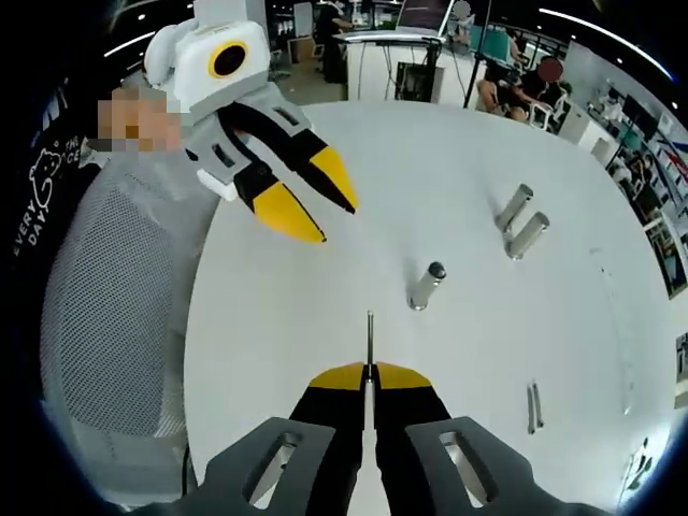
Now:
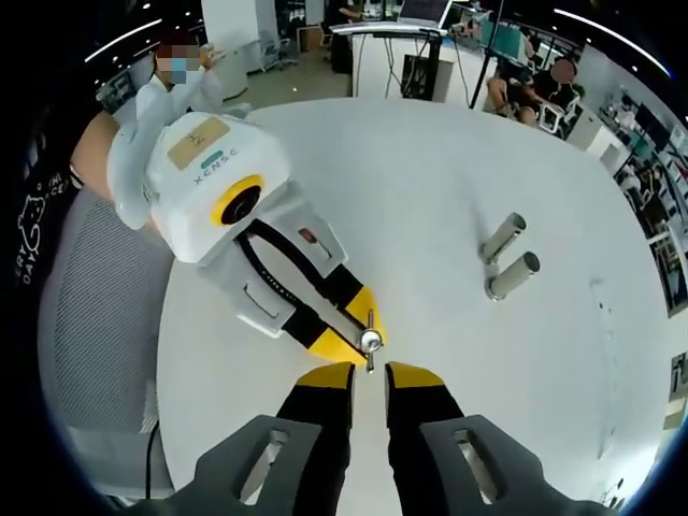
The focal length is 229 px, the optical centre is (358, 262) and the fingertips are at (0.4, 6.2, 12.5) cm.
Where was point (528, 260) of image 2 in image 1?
[539, 217]
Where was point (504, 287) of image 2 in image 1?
[521, 247]
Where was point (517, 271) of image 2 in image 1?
[530, 230]
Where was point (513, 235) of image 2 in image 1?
[524, 203]
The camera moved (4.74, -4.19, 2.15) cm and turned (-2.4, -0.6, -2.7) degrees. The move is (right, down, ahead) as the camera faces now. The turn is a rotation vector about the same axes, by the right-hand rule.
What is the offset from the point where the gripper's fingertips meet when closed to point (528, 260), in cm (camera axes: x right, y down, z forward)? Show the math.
Match in image 1: (539, 217)
Lens distortion: too large to triangulate
Estimated depth ~ 14.8 cm
Right of the camera ~ 13.8 cm
Down from the camera ~ -0.2 cm
Offset = (right, down, depth) - fingertips = (13.8, -0.2, 14.8) - (0.4, 6.2, 12.5) = (13.4, -6.4, 2.3) cm
Between the fingers? no
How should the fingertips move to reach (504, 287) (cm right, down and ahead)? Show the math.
Match in image 1: (521, 247)
Lens distortion: too large to triangulate
Estimated depth ~ 18.0 cm
Right of the camera ~ 13.6 cm
Down from the camera ~ 2.3 cm
Offset = (right, down, depth) - fingertips = (13.6, 2.3, 18.0) - (0.4, 6.2, 12.5) = (13.2, -3.9, 5.5) cm
Between the fingers? no
